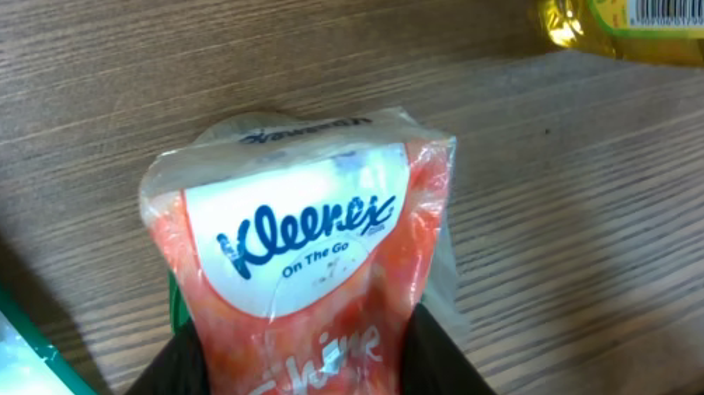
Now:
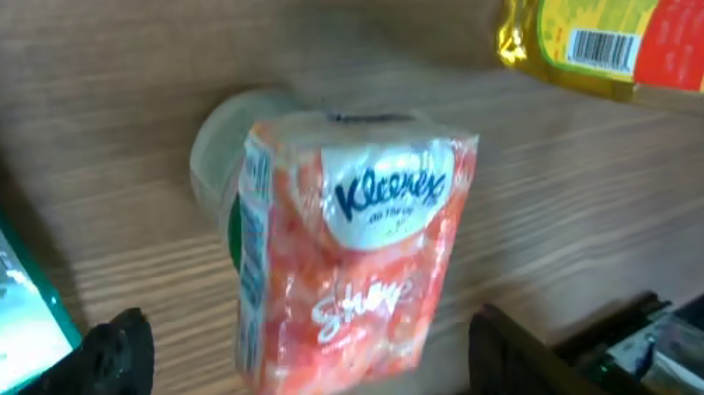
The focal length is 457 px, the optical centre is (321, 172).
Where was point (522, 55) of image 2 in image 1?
[578, 30]
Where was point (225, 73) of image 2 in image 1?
[200, 104]
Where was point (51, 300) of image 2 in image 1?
[49, 357]
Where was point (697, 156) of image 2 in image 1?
out of view
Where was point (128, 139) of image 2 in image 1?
[109, 185]
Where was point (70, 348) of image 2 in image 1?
out of view
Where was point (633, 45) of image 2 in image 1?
out of view
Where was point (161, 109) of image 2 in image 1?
[138, 151]
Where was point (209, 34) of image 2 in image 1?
[175, 64]
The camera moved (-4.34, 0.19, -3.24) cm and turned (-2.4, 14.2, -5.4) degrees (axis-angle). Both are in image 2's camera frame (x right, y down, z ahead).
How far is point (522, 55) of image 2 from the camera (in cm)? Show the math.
Match in image 1: (578, 30)
Lens distortion: small
Without the rotation = (578, 30) rotated by (2.4, -14.2, 5.4) degrees = (458, 42)
Shift in x = 458 - 522 = -64 px
Pixels from centre = 458 - 321 = 137 px
Depth = (focal length * move right - pixels from centre * move ahead) / shift = (457 * (-4.34) - 137 * (-3.24)) / (-64) = (-1983.38 - (-443.88)) / (-64) = -1539.5 / (-64) = 24.1 cm
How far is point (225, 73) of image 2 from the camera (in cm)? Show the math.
Match in image 1: (200, 104)
Lens distortion: small
Without the rotation = (200, 104) rotated by (2.4, -14.2, 5.4) degrees = (75, 58)
Shift in x = 75 - 225 = -150 px
Pixels from centre = 75 - 321 = -246 px
Depth = (focal length * move right - pixels from centre * move ahead) / shift = (457 * (-4.34) - (-246) * (-3.24)) / (-150) = (-1983.38 - 797.04) / (-150) = -2780.42 / (-150) = 18.5 cm
